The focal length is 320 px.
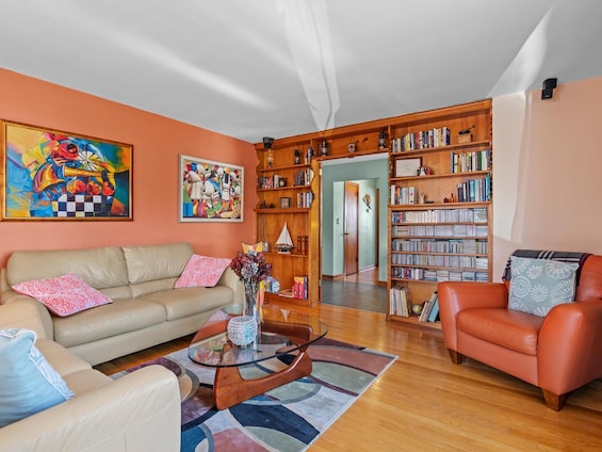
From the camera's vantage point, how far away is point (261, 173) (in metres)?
5.10

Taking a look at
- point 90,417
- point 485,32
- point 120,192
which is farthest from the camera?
point 120,192

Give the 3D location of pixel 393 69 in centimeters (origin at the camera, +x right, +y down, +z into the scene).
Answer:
(75, -126, 262)

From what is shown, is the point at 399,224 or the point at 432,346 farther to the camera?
the point at 399,224

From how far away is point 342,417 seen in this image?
6.23 feet

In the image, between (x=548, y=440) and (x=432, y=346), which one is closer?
(x=548, y=440)

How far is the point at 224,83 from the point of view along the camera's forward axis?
9.46 ft

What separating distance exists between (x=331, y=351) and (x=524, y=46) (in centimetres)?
275

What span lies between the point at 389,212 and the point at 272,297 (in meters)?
2.18

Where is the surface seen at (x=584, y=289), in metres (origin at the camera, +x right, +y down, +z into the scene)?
(2.01, 0.45, 2.33)

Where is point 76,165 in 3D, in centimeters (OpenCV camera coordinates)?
(-210, -56, 301)

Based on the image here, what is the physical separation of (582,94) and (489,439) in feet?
9.56

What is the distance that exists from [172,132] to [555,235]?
4120 mm

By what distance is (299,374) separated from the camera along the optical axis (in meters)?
2.35

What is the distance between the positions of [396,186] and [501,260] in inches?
53.2

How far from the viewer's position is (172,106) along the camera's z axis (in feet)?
11.3

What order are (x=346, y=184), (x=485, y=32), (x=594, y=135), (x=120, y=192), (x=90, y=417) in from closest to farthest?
(x=90, y=417), (x=485, y=32), (x=594, y=135), (x=120, y=192), (x=346, y=184)

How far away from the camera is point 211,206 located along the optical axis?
4368 mm

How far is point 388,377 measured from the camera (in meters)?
2.39

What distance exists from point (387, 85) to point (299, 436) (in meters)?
2.77

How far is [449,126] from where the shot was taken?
3.60 m

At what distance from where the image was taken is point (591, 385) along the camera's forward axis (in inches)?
92.0

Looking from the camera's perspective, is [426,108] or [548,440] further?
[426,108]
